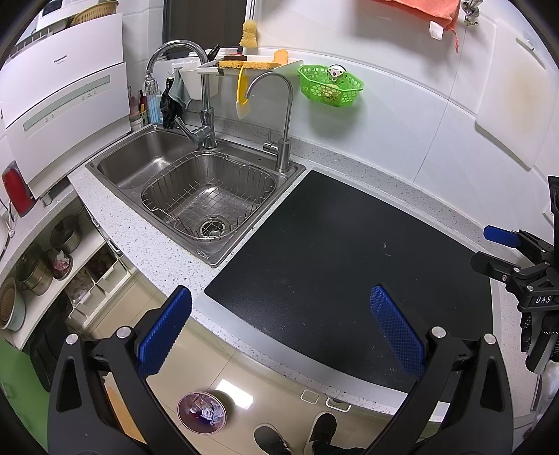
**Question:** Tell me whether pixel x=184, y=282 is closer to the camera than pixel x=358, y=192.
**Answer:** Yes.

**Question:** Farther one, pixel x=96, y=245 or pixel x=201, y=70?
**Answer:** pixel x=96, y=245

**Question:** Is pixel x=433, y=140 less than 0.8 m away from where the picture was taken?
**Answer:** Yes.

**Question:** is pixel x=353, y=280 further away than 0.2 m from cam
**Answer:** Yes.

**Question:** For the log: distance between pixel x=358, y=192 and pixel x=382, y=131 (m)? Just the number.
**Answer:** 0.184

